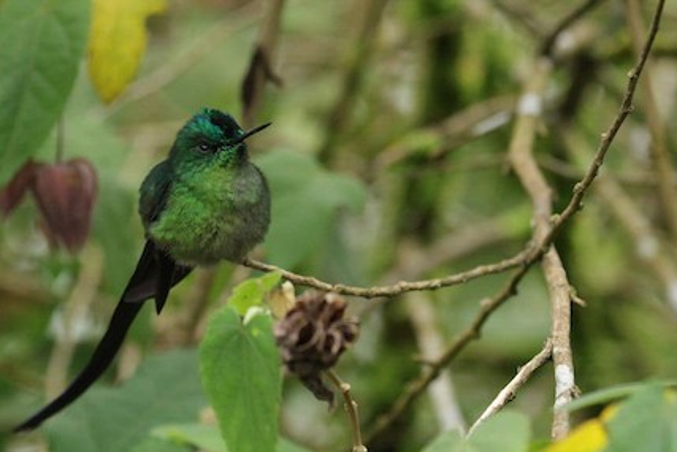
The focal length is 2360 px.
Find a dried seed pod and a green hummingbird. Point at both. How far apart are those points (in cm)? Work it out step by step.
Dried seed pod: pixel (314, 338), depth ~ 88.5 cm
Green hummingbird: pixel (183, 227), depth ~ 90.3 cm
Gap across the image ~ 6.5 cm
Depth gap = 90.3 - 88.5 = 1.8 cm
Distance = sqrt(gap across the image**2 + depth gap**2) = sqrt(6.5**2 + 1.8**2) = 6.7 cm
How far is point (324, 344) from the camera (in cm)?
88.6
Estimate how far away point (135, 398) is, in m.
1.135
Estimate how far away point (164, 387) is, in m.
1.143
